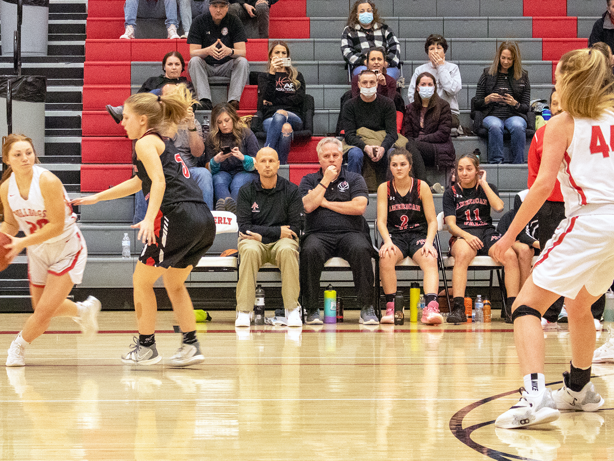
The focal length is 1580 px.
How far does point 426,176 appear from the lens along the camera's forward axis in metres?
15.0

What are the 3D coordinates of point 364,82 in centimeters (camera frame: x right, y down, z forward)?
(53, -137, 1460)

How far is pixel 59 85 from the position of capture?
1748 cm

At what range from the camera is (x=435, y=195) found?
48.4 ft

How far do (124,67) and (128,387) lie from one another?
10.4m

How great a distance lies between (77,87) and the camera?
17.3m

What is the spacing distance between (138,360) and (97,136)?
336 inches

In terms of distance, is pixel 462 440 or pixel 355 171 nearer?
pixel 462 440

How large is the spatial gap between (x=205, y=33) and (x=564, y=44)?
4443mm

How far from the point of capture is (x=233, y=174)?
14.4 metres

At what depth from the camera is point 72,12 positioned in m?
19.2

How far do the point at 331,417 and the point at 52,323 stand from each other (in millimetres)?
7198

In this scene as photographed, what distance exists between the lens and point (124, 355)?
8296 millimetres

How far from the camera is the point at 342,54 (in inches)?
698

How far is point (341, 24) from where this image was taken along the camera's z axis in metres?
18.6

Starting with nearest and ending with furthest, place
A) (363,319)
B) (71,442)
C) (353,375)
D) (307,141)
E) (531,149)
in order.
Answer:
(71,442)
(531,149)
(353,375)
(363,319)
(307,141)

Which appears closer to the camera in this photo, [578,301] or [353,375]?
[578,301]

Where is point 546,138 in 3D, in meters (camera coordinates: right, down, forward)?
(0.84, -0.32, 5.56)

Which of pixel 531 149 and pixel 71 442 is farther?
pixel 531 149

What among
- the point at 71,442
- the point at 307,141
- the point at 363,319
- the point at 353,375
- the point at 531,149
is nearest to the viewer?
the point at 71,442

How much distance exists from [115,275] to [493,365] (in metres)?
6.27

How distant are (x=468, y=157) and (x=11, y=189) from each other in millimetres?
5651

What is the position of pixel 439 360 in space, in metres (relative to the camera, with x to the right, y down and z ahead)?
(0.72, 0.70, 8.55)
